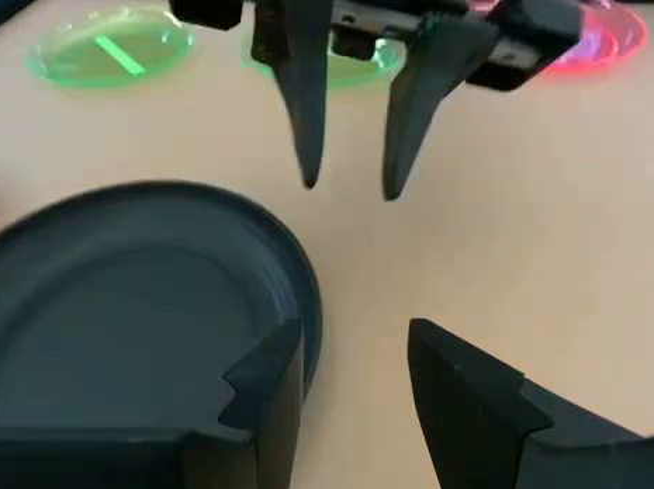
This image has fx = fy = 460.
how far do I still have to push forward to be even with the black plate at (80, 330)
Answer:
111 mm or so.
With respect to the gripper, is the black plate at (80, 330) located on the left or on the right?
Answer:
Left, as far as I can tell.
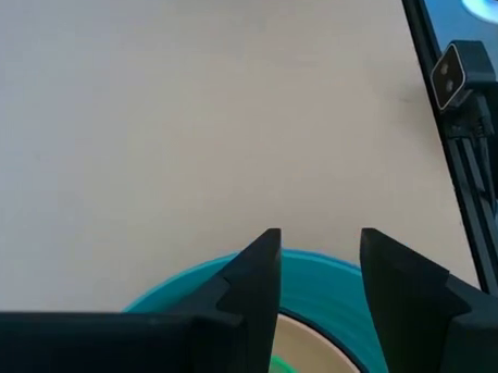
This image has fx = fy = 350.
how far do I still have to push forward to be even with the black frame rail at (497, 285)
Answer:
120 mm or so.
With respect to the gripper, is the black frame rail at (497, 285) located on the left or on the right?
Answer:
Right, as far as I can tell.
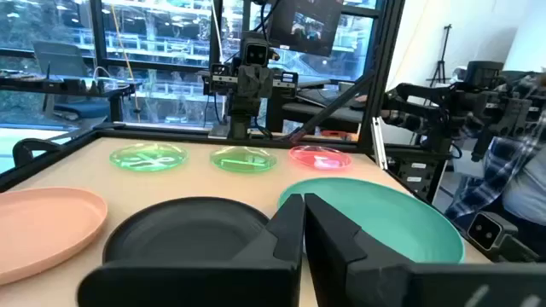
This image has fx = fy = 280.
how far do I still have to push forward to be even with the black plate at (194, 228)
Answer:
231 mm or so.
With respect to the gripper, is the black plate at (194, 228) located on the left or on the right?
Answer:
Left, as far as I can tell.
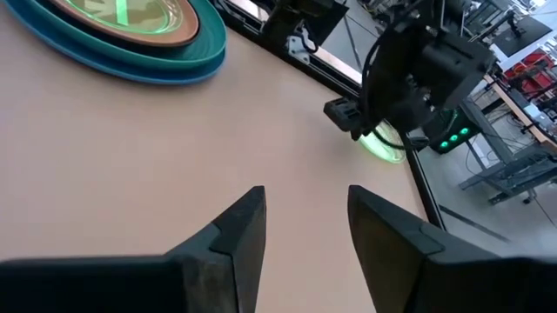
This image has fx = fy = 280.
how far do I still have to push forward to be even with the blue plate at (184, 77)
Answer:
262 mm or so.
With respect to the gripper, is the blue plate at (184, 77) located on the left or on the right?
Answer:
Left, as far as I can tell.
